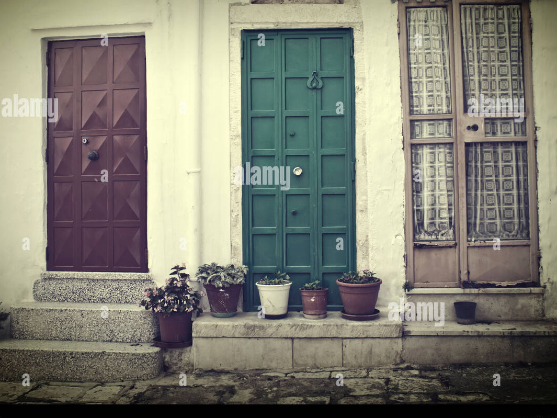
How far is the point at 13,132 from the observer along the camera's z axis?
504cm

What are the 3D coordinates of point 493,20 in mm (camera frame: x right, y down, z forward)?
(2224, -1953, 4927)

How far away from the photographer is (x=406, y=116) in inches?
194

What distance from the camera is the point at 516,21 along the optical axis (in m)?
4.92

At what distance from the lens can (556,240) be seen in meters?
4.86

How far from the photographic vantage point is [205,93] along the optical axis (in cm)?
496

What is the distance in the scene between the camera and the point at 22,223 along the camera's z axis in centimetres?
506

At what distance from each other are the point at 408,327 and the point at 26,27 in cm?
508

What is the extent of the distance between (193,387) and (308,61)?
134 inches

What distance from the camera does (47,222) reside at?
202 inches

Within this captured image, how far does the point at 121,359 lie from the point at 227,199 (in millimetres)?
1859

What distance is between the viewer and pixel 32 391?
13.7ft

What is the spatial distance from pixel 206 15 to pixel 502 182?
3549 millimetres

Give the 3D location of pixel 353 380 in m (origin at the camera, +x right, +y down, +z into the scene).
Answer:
(0.67, 1.52, 4.25)

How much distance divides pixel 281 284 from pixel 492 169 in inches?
97.7

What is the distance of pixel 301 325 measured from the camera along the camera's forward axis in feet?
14.8

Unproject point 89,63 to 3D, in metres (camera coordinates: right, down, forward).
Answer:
(-2.08, -1.60, 5.08)

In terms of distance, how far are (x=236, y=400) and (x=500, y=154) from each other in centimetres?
355
